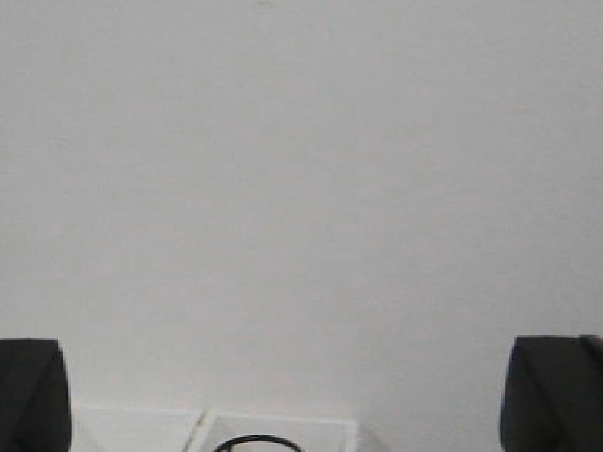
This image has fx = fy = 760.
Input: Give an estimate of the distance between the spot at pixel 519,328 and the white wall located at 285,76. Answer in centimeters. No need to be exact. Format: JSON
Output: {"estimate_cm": 34}
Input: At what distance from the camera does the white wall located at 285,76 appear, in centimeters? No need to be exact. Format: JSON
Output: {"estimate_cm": 74}
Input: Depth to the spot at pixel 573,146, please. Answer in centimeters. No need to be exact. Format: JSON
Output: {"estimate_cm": 73}
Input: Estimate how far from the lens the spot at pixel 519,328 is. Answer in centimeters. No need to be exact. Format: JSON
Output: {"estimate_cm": 76}
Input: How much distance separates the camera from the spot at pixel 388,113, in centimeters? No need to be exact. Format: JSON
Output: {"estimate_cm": 74}
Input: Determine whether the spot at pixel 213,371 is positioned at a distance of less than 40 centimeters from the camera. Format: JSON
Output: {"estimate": false}
